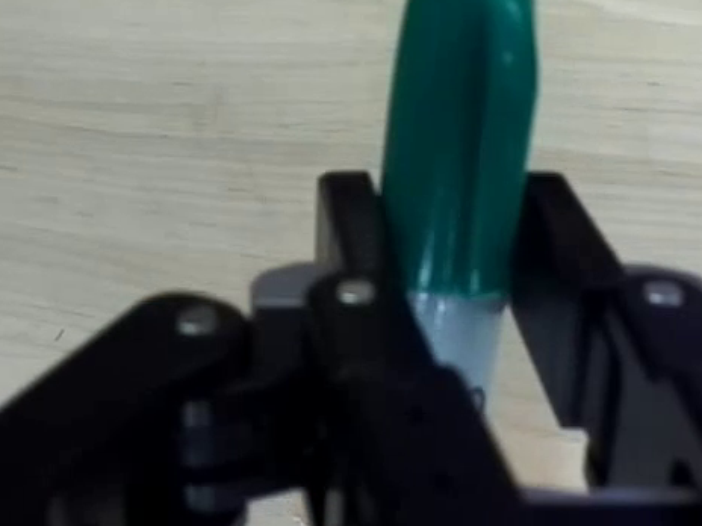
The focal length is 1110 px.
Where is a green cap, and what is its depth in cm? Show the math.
Location: (465, 50)
Opposite edges: (391, 100), (534, 117)
Apparent size = √((534 − 391)² + (117 − 100)²) = 144 px
Actual size ≈ 2.0 cm
Depth = focal length × actual size ÷ apparent size = 1110 × 2.0 ÷ 144 = 15.4 cm
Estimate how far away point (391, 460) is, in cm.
9.1
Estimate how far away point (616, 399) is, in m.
0.13
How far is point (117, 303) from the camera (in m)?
0.36
